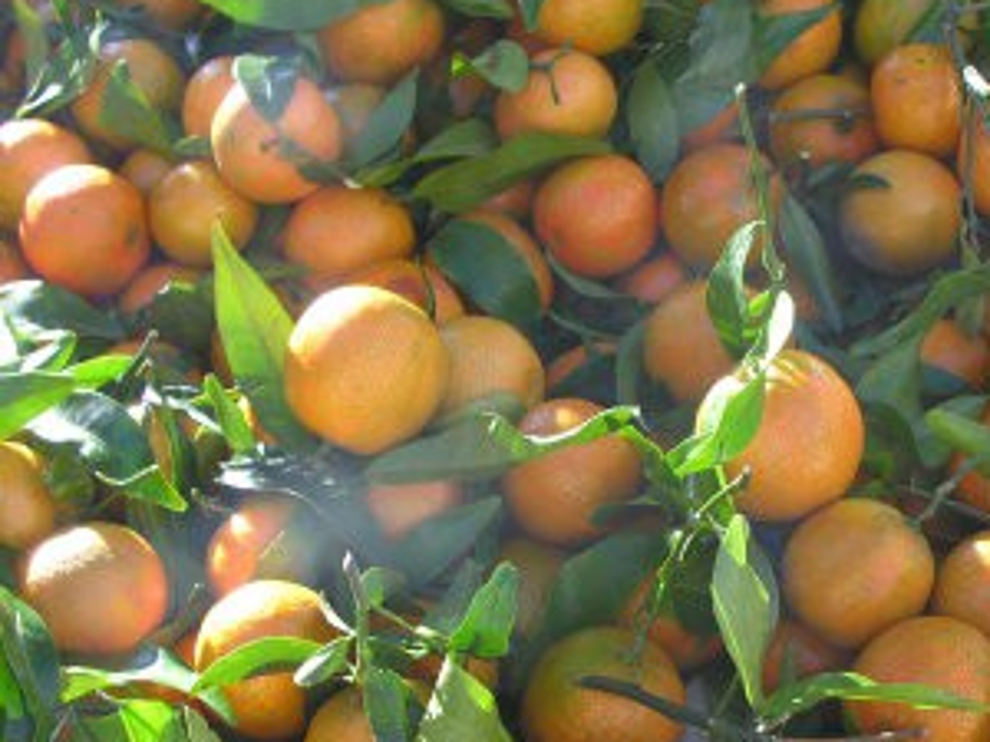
Compute the norm of the vector from the green leaf near column 255, row 338 to point column 542, row 496. Reply in plain English.
They're about 4.7 inches apart.
Compute the norm of the vector from point column 77, row 242 to point column 529, row 532. Reply in plain English.
They're about 9.5 inches apart.
Estimate the camera's range to the green leaf near column 255, row 338. Reply in plain English.
Around 32.9 inches.
